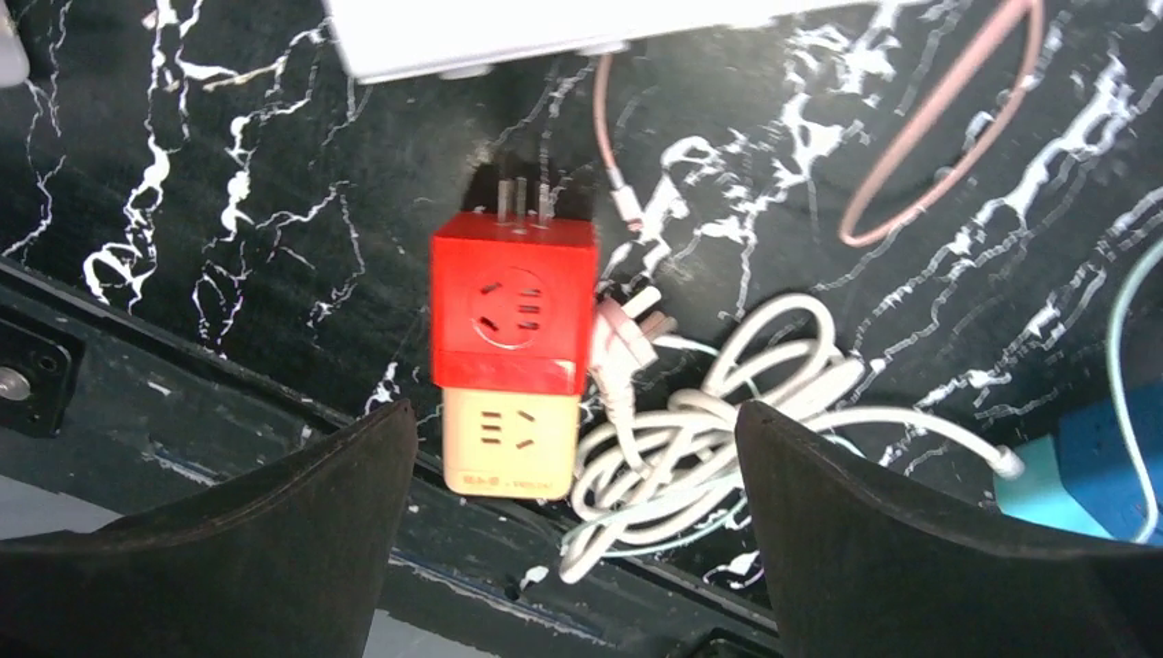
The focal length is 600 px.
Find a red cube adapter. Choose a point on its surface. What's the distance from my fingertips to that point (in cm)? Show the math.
Where the fingertips would meet: pixel (574, 411), depth ~ 14.9 cm
Red cube adapter: pixel (514, 267), depth ~ 21.3 cm
Ahead = object depth - fingertip depth = 21.3 - 14.9 = 6.4 cm
Right of the fingertips ~ -2.2 cm
Down from the fingertips ~ -4.3 cm
Straight-line distance = sqrt(ahead**2 + right**2 + down**2) = sqrt(6.4**2 + (-2.2)**2 + (-4.3)**2) = 8.0 cm
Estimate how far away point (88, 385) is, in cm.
31.0
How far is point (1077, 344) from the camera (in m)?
0.30
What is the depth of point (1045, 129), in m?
0.25
